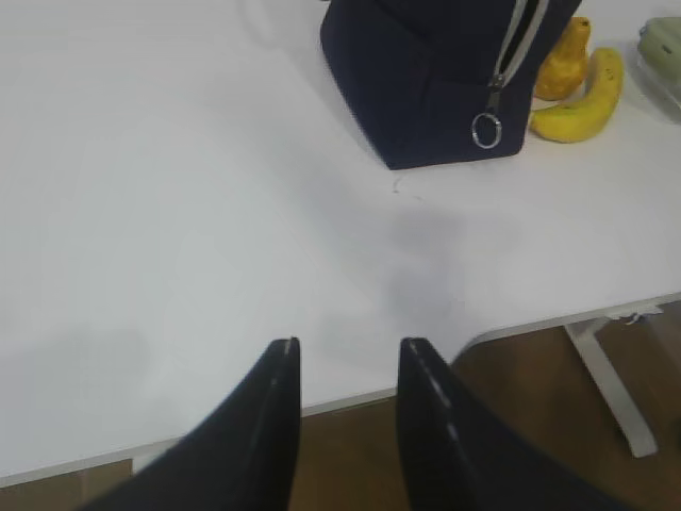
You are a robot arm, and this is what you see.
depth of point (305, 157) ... 16 inches
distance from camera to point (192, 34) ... 18 inches
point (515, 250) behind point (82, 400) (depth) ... 4 inches
